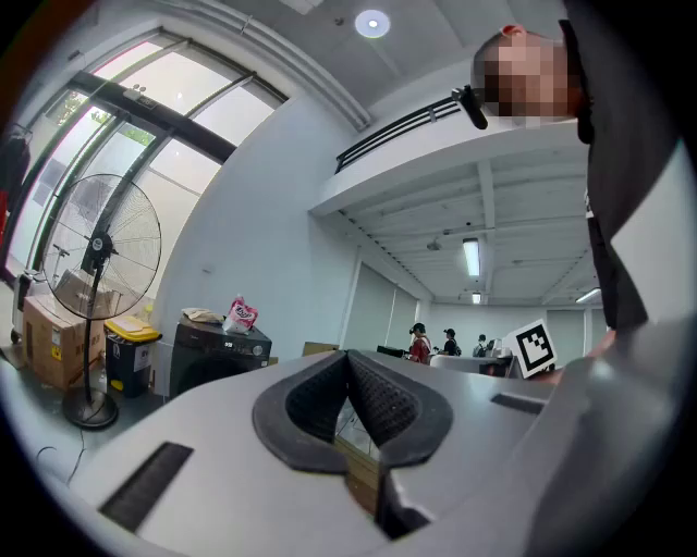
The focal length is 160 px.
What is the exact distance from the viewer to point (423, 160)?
1.08 m

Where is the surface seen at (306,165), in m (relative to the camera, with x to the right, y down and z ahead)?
(-0.595, -1.587, 2.117)

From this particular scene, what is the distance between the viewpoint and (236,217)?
4.915 feet

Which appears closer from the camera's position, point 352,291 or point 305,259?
point 305,259

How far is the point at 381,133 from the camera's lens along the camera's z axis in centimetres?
192.5

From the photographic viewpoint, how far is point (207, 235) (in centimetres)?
129.1

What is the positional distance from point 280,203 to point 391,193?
1.37 meters

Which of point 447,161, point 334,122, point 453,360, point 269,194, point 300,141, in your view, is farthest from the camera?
point 334,122

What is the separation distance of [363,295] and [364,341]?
0.95 m

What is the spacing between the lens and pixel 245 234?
1573mm

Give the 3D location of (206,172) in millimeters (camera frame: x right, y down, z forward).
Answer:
(-1720, -1247, 1446)

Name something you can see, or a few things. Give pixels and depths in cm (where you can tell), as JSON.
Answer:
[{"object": "yellow-lidded bin", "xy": [130, 342]}, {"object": "pink bag", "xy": [241, 316], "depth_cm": 98.0}, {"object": "tall standing fan", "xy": [98, 282]}, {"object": "black washing machine", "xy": [219, 358], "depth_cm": 76.0}]

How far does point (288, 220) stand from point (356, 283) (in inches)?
60.78

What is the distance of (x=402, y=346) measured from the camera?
459.5 cm

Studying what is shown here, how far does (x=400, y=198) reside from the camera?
1.89 metres

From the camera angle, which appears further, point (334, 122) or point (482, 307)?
point (482, 307)

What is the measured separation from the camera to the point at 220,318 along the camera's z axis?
3.186 feet

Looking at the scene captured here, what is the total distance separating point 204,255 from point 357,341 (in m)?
2.80
